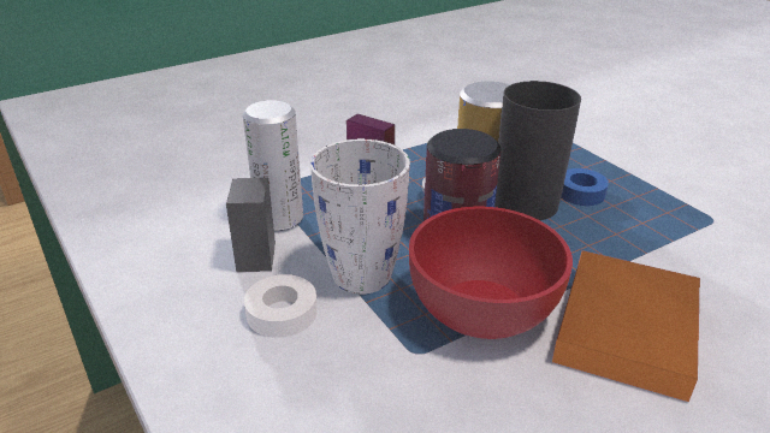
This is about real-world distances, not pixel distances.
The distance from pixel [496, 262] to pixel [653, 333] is 15.9 centimetres.
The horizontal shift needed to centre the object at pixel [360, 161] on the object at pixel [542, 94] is 23.2 centimetres.
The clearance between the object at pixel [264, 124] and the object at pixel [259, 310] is 9.7 centimetres.
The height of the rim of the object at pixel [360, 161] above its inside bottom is 12.5 centimetres.
